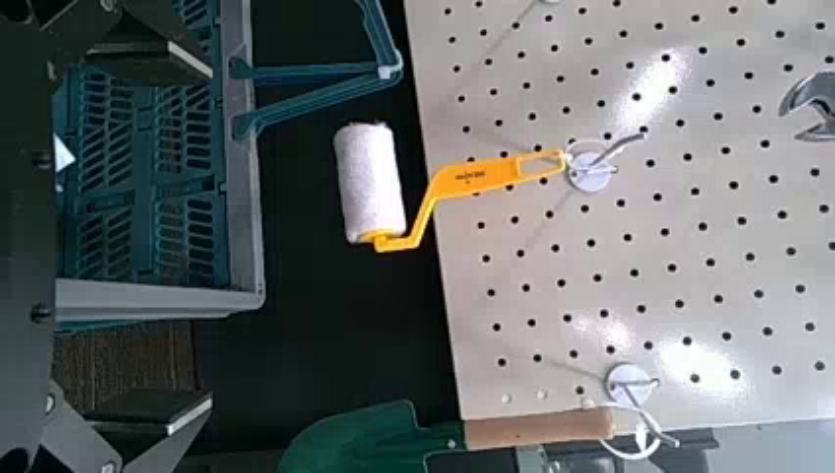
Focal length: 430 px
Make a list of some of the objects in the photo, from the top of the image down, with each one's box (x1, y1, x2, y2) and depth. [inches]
white pegboard: [406, 0, 835, 430], 13.1 in
yellow paint roller: [335, 124, 567, 252], 11.4 in
metal pegboard hook: [567, 132, 646, 193], 13.7 in
metal pegboard hook: [607, 365, 679, 447], 13.0 in

